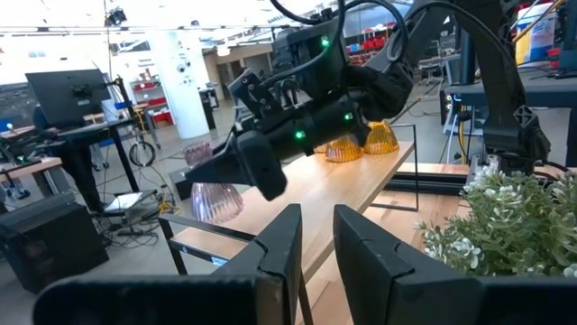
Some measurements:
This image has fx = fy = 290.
When you look at this picture and think about how far things are from the camera, which would you say is nearer, the shelf at [361, 181] or pixel [29, 306]?
a. pixel [29, 306]
b. the shelf at [361, 181]
Answer:
b.
Compute the depth of pixel [91, 95] in camera coordinates.
a. 6.92 m
b. 4.39 m
c. 2.78 m
d. 10.92 m
Answer:
c.
please estimate depth for pixel [190, 36]
a. 5.26 m
b. 9.40 m
c. 2.94 m
d. 1.65 m
Answer:
a.
Compute the depth of pixel [332, 156] in camera coordinates.
a. 0.30 m
b. 0.53 m
Answer:
b.
Who is nearer to the camera, pixel [115, 102] or pixel [318, 133]?
a. pixel [115, 102]
b. pixel [318, 133]
Answer:
b.
How far apart are the shelf at [361, 181] and pixel [91, 95] in real space, point to point?
a. 11.60 m
b. 6.08 m
c. 3.18 m
d. 22.14 m
Answer:
c.
